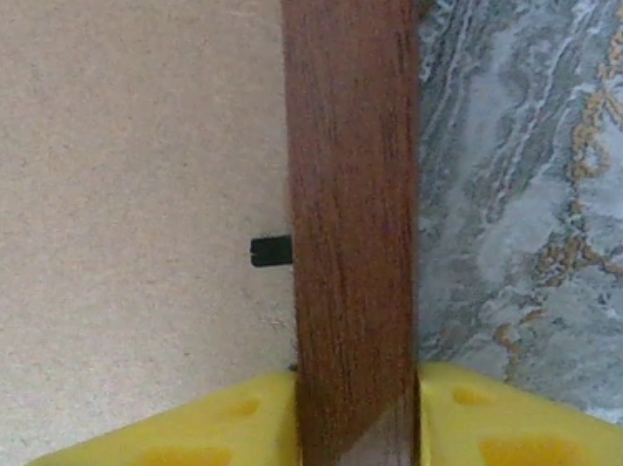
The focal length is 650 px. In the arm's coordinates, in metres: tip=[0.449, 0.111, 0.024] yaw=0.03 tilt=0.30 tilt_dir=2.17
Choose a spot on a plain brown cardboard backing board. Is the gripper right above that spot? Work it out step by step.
Plain brown cardboard backing board: pixel (52, 160)
Going straight down, the gripper lands at: (355, 398)
Gap right in the image ≈ -0.048 m
Gap up in the image ≈ 0.033 m
Image right, in the arm's axes = (cos(yaw), sin(yaw)) = (cos(0.03), sin(0.03)) = (1.000, 0.030)
Image up, in the arm's axes = (-sin(yaw), cos(yaw)) = (-0.030, 1.000)
Move = gap right * image right + gap up * image up = -0.048 * (1.000, 0.030) + 0.033 * (-0.030, 1.000) = (-0.049, 0.032) m
Target = tip + move = (0.449, 0.111) + (-0.049, 0.032) = (0.400, 0.143) m
Length of the move = sqrt((-0.049)^2 + 0.032^2) = 0.059 m
Lined up (within 0.02 m)? 0.059 >= 0.02, so no
